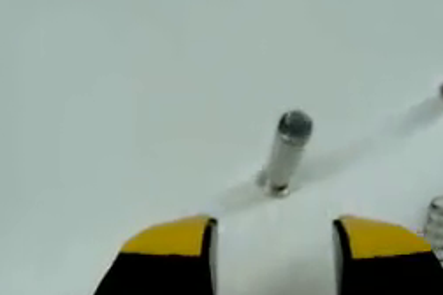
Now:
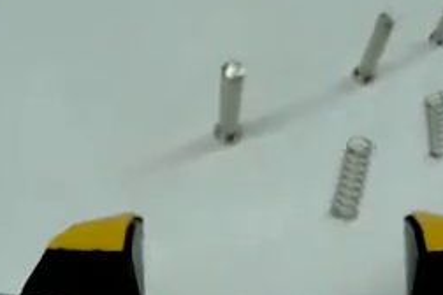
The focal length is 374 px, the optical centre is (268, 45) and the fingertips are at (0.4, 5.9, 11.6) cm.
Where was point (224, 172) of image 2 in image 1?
[269, 237]
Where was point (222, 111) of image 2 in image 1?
[272, 163]
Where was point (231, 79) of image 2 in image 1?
[290, 141]
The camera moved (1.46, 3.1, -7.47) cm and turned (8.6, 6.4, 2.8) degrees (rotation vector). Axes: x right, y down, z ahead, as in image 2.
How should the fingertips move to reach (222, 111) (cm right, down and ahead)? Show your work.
Match in image 1: (272, 163)
Lens distortion: small
With the camera's turn undone = (272, 163) rotated by (-8.6, -6.4, -2.8) degrees = (237, 230)
Shift in y = 230 - 111 = 119 px
Pixels from centre = 230 - 45 = 185 px
Depth = (focal length · move down - pixels from centre · move ahead) / shift = (374 · 3.1 - 185 · (-7.47)) / 119 = (1159.4 - (-1381.95)) / 119 = 2541.35 / 119 = 21.4 cm
Right of the camera = (x - centre x) · depth / focal length = (222 - 268) · 21.4 / 374 = -2.6 cm
Down from the camera = (y - centre y) · depth / focal length = (111 - 45) · 21.4 / 374 = 3.8 cm
Offset = (right, down, depth) - fingertips = (-2.6, 3.8, 21.4) - (0.4, 5.9, 11.6) = (-3.0, -2.1, 9.8) cm
Would closing now pinch that exact spot? no
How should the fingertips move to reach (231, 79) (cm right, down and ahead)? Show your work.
Match in image 1: (290, 141)
Lens distortion: small
With the camera's turn undone = (290, 141) rotated by (-8.6, -6.4, -2.8) degrees = (255, 203)
Shift in y = 203 - 79 = 124 px
Pixels from centre = 203 - 45 = 158 px
Depth = (focal length · move down - pixels from centre · move ahead) / shift = (374 · 3.1 - 158 · (-7.47)) / 124 = (1159.4 - (-1180.26)) / 124 = 2339.66 / 124 = 18.9 cm
Right of the camera = (x - centre x) · depth / focal length = (231 - 268) · 18.9 / 374 = -1.9 cm
Down from the camera = (y - centre y) · depth / focal length = (79 - 45) · 18.9 / 374 = 1.7 cm
Offset = (right, down, depth) - fingertips = (-1.9, 1.7, 18.9) - (0.4, 5.9, 11.6) = (-2.3, -4.2, 7.3) cm
Would closing now pinch that exact spot? no
